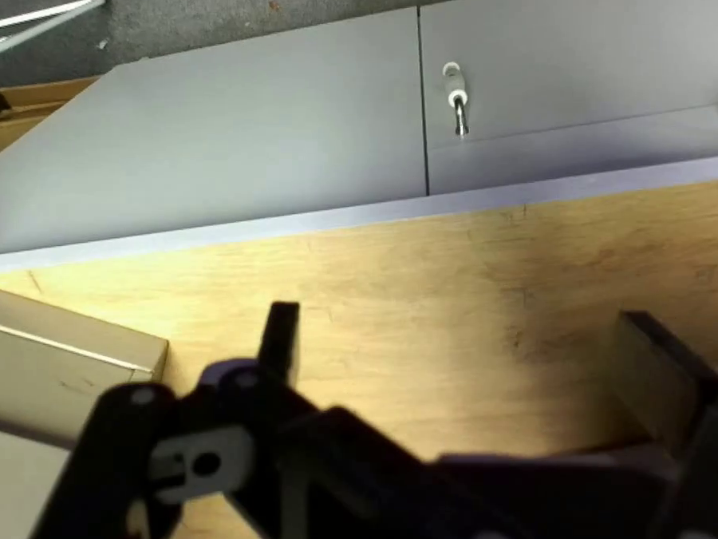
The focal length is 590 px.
(1) From this vantage point, how far off is the surface at (533,317)? [cm]
Solution: 43.5 cm
(2) The surface at (458,476) vs the surface at (680,255), which is nearer the lens?
Solution: the surface at (458,476)
(3) Does the surface at (479,105) appear closer to the camera than the surface at (69,402) in this picture? (Y/N)
Solution: N
